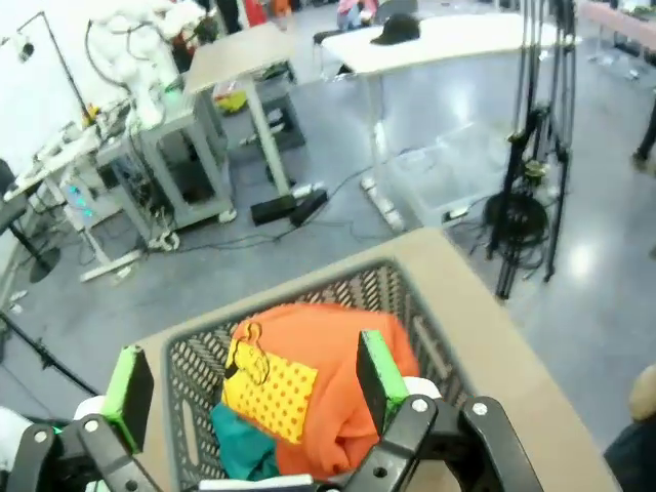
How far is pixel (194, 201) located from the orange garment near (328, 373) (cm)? Approximately 205 centimetres
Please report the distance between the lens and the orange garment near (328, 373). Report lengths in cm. Approximately 31 centimetres
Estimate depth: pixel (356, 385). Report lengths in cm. Approximately 30 centimetres
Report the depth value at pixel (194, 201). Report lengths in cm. Approximately 215 centimetres
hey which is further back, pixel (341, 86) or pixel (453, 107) Pixel (341, 86)
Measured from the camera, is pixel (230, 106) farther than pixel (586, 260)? Yes
